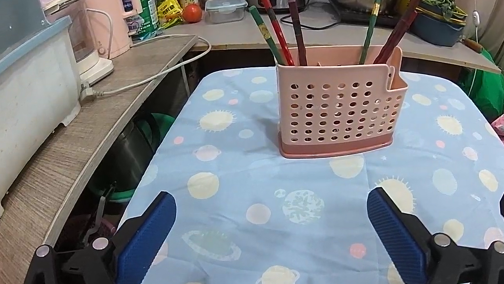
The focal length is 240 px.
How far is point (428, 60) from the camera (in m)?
0.648
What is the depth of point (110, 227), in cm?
43.8
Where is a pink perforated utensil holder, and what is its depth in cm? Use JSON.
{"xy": [339, 106], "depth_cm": 29.7}
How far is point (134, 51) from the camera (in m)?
0.574
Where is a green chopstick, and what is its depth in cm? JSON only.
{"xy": [259, 21], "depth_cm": 22.1}
